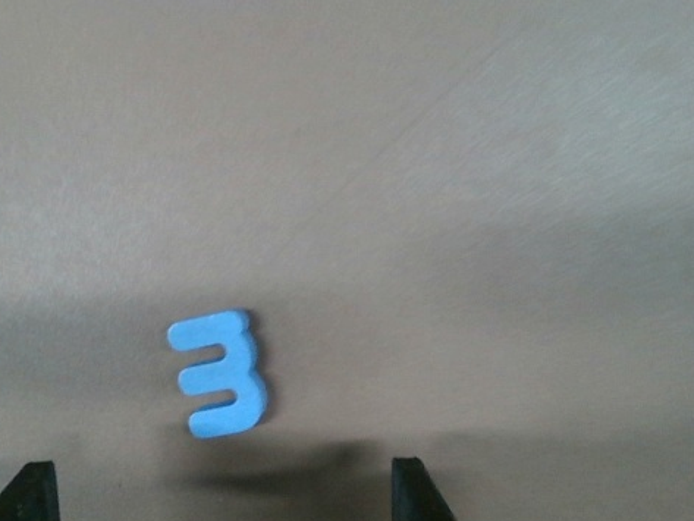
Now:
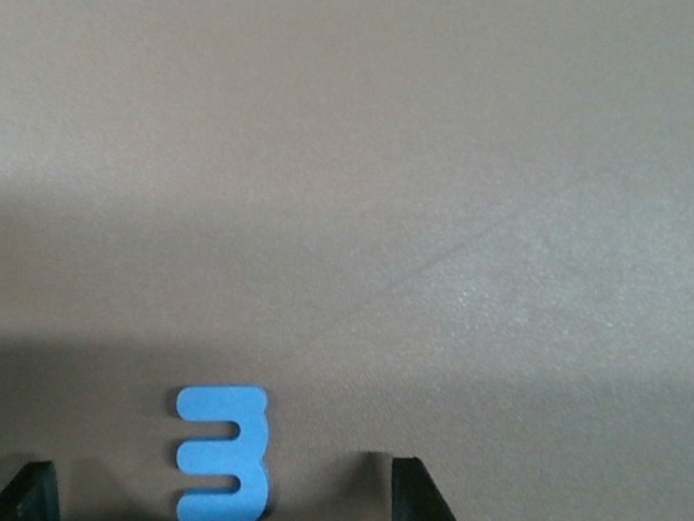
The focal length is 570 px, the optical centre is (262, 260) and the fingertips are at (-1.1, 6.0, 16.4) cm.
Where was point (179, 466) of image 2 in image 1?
[182, 390]
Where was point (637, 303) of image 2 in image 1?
[581, 152]
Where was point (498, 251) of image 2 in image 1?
[435, 133]
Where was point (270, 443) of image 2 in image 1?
[256, 356]
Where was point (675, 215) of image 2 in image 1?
[612, 50]
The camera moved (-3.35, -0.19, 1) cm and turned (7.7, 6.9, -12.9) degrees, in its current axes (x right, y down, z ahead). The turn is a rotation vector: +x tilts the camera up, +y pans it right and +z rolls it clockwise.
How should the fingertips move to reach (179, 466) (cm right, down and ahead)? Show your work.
In image 1: (182, 390)
Lens distortion: small
Corrected for the turn = (182, 390) rotated by (-7.7, -6.9, 12.9) degrees = (68, 447)
Disparity in x = 68 − 179 = -111 px
Pixels from centre = 68 − 262 = -194 px
Depth = (focal length × move right − pixels from centre × move ahead) ÷ disparity = (570 × (-3.35) − (-194) × 1) ÷ (-111) = (-1909.5 − (-194)) ÷ (-111) = -1715.5 ÷ (-111) = 15.5 cm
Right of the camera = (x − centre x) × depth ÷ focal length = (179 − 262) × 15.5 ÷ 570 = -2.3 cm
Down from the camera = (y − centre y) × depth ÷ focal length = (466 − 260) × 15.5 ÷ 570 = 5.6 cm
From the fingertips = (right, down, depth) − fingertips = (-2.3, 5.6, 15.5) − (-1.1, 6.0, 16.4) = (-1.2, -0.4, -0.9) cm
Would the fingertips close on that exact spot? yes
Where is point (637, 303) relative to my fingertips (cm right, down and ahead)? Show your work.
In image 1: (581, 152)
Lens distortion: small
Corrected for the turn = (581, 152) rotated by (-7.7, -6.9, 12.9) degrees = (501, 295)
Disparity in x = 501 − 637 = -136 px
Pixels from centre = 501 − 262 = 239 px
Depth = (focal length × move right − pixels from centre × move ahead) ÷ disparity = (570 × (-3.35) − 239 × 1) ÷ (-136) = (-1909.5 − 239) ÷ (-136) = -2148.5 ÷ (-136) = 15.8 cm
Right of the camera = (x − centre x) × depth ÷ focal length = (637 − 262) × 15.8 ÷ 570 = 10.4 cm
Down from the camera = (y − centre y) × depth ÷ focal length = (303 − 260) × 15.8 ÷ 570 = 1.2 cm
From the fingertips = (right, down, depth) − fingertips = (10.4, 1.2, 15.8) − (-1.1, 6.0, 16.4) = (11.5, -4.8, -0.6) cm
Would the fingertips close on that exact spot? no
